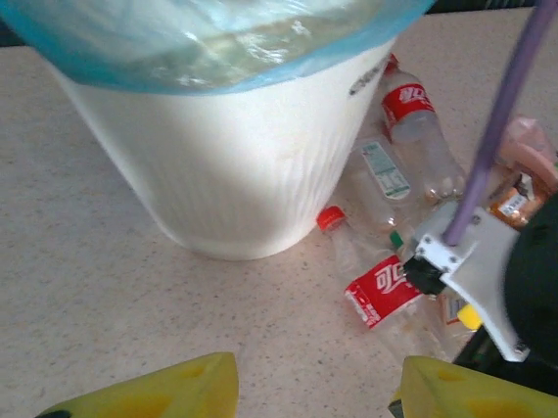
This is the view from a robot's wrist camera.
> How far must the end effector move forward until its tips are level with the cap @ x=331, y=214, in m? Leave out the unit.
0.301
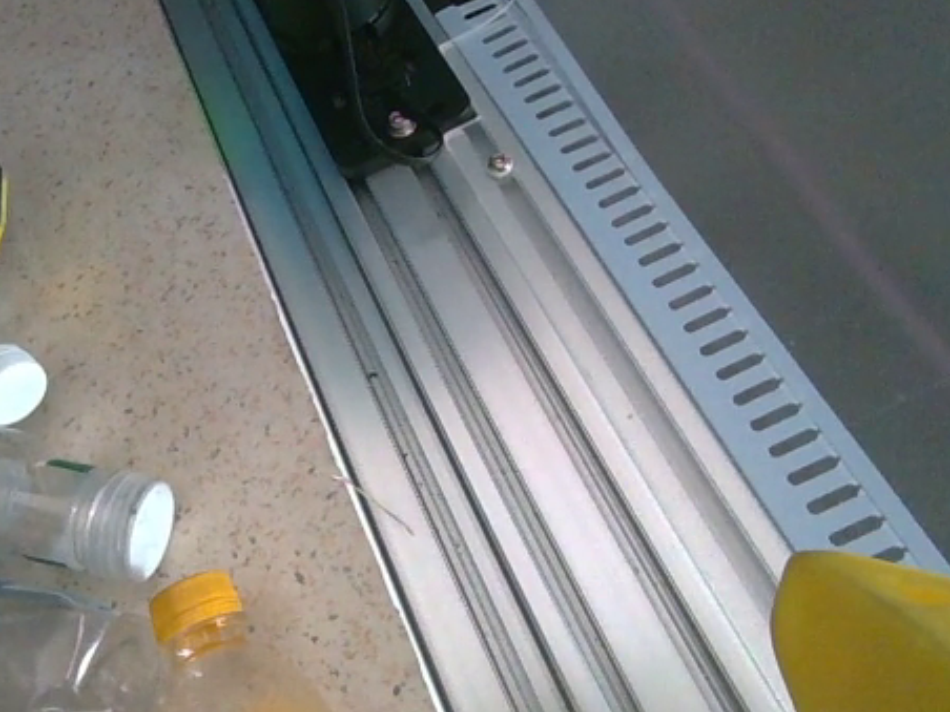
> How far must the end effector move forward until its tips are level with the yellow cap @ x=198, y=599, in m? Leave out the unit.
0.129
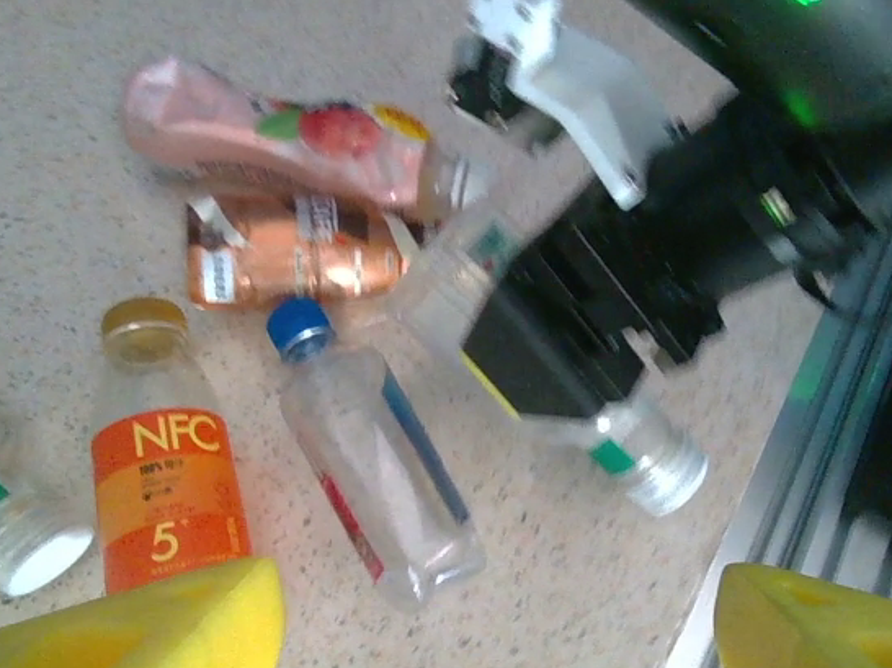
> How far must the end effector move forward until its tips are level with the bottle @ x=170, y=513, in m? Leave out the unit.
0.128
